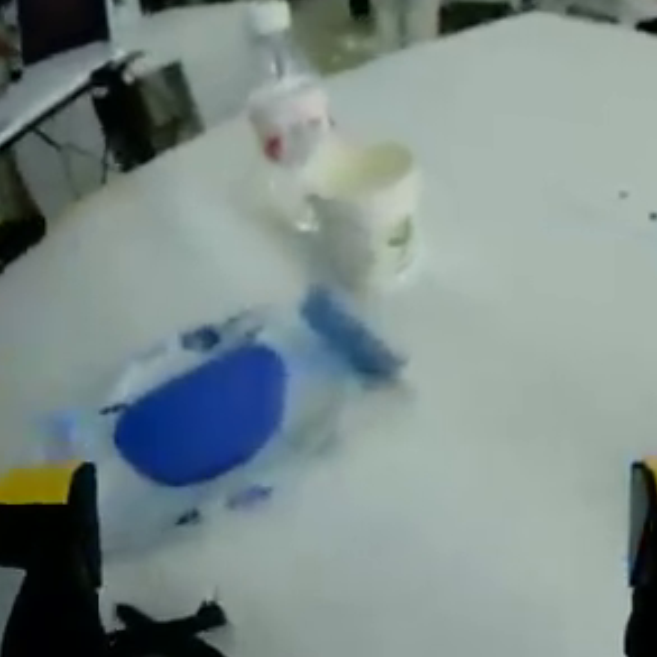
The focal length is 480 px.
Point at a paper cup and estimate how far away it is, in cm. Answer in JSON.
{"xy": [362, 191], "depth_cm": 27.0}
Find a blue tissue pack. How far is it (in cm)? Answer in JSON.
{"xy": [193, 433], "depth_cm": 23.2}
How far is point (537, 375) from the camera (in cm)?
23.5
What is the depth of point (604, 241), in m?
0.303
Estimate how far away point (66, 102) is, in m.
0.480
